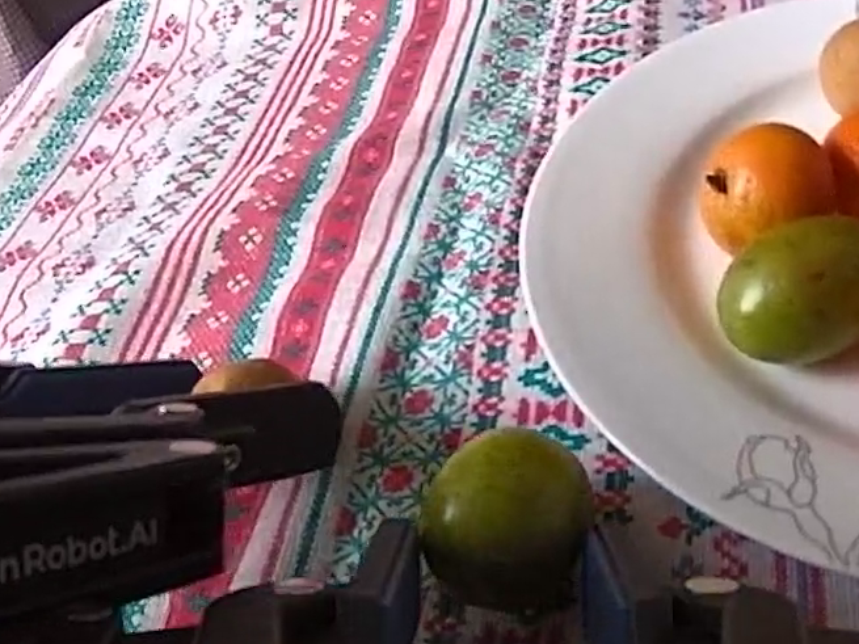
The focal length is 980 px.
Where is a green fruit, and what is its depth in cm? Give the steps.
Position in the image: (807, 287)
Edges: (773, 229), (835, 355)
Apparent span = sqrt((835 - 773)**2 + (355 - 229)**2) = 140 px
Real span ~ 2.7 cm
Depth = focal length * real span / apparent span = 980 * 2.7 / 140 = 18.9 cm
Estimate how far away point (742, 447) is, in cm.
17.3
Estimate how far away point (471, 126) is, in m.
0.29
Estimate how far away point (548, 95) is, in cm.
29.1
